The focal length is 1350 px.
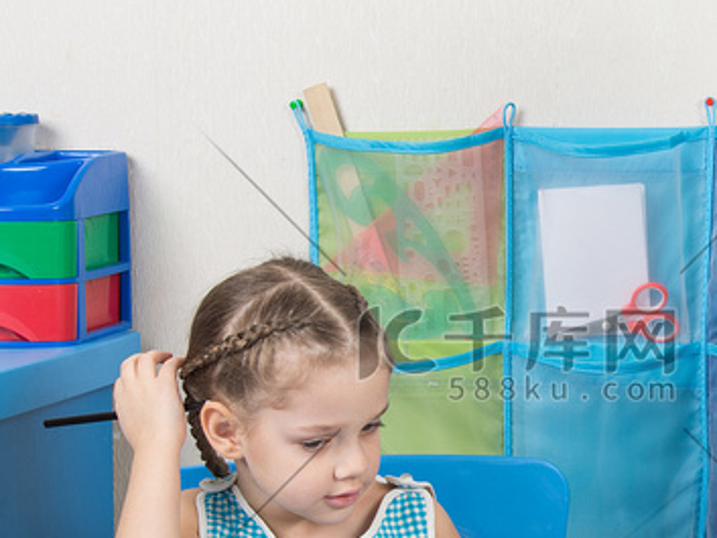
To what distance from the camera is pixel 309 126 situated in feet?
5.54

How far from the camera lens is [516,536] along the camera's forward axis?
141 cm

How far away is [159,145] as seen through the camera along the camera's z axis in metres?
1.77

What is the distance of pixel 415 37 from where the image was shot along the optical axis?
5.48 ft

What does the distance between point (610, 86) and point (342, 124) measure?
0.34m

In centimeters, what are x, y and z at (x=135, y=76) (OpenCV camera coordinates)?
(-28, -24, 177)

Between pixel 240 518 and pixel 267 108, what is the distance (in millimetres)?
609

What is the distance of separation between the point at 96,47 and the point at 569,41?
0.60 metres

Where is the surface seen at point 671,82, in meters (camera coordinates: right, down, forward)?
(0.37, -0.22, 1.58)

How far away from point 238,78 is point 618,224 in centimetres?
52

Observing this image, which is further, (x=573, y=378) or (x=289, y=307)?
(x=573, y=378)

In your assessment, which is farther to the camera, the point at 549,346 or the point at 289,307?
the point at 549,346

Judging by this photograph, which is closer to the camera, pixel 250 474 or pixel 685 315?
pixel 250 474

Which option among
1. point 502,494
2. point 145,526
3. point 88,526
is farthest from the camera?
point 88,526

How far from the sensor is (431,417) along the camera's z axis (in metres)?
1.66

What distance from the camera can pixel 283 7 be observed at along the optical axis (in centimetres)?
171

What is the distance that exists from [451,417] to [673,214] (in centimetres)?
37

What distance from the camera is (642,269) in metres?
1.58

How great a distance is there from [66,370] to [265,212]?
33cm

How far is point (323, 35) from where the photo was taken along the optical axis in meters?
1.70

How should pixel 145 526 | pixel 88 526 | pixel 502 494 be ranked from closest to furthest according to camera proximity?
pixel 145 526 → pixel 502 494 → pixel 88 526

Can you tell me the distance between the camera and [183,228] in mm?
1782

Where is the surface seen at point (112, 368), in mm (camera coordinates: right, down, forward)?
(-298, 123, 1692)
